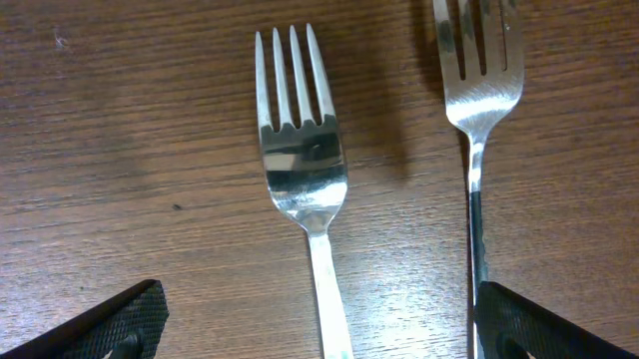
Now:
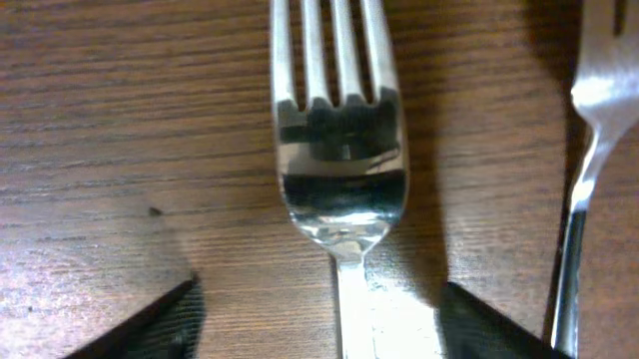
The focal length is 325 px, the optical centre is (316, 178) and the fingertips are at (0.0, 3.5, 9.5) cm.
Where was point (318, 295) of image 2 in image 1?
[298, 265]
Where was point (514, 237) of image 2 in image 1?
[435, 214]
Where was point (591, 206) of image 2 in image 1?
[484, 189]
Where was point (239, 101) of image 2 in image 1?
[236, 127]
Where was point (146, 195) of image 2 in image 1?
[171, 196]
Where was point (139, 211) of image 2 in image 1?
[166, 208]
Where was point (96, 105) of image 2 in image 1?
[138, 134]
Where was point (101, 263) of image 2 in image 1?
[137, 249]
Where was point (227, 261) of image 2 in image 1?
[230, 242]
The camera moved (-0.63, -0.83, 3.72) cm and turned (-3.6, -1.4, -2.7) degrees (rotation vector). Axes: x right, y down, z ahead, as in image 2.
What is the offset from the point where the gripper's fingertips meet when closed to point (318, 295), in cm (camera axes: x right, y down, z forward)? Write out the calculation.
Match in image 1: (298, 265)
Lens distortion: small
With the camera's turn undone = (298, 265) rotated by (3.6, 1.4, 2.7) degrees = (303, 243)
Parallax in y = 243 - 295 = -52 px
Pixels from centre = 243 - 178 = 65 px
Depth = (focal length × move down - pixels from centre × move ahead) / parallax = (325 × (-0.83) - 65 × 3.72) / (-52) = (-269.75 - 241.8) / (-52) = -511.55 / (-52) = 9.8 cm
Right of the camera = (x - centre x) × depth / focal length = (318 - 316) × 9.8 / 325 = 0.1 cm
Down from the camera = (y - centre y) × depth / focal length = (295 - 178) × 9.8 / 325 = 3.5 cm
From the fingertips = (right, down, depth) - fingertips = (0.1, 3.5, 9.8) - (0.0, 3.5, 9.5) = (0.1, 0.0, 0.3) cm
Between the fingers? yes
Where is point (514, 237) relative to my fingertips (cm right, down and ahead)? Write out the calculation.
Match in image 1: (435, 214)
Lens distortion: small
With the camera's turn undone = (435, 214) rotated by (3.6, 1.4, 2.7) degrees = (442, 199)
Parallax in x = 442 - 514 = -72 px
Pixels from centre = 442 - 316 = 126 px
Depth = (focal length × move right - pixels from centre × move ahead) / parallax = (325 × (-0.63) - 126 × 3.72) / (-72) = (-204.75 - 468.72) / (-72) = -673.47 / (-72) = 9.4 cm
Right of the camera = (x - centre x) × depth / focal length = (514 - 316) × 9.4 / 325 = 5.7 cm
Down from the camera = (y - centre y) × depth / focal length = (237 - 178) × 9.4 / 325 = 1.7 cm
From the fingertips = (right, down, depth) - fingertips = (5.7, 1.7, 9.4) - (0.0, 3.5, 9.5) = (5.7, -1.8, -0.1) cm
Between the fingers? no
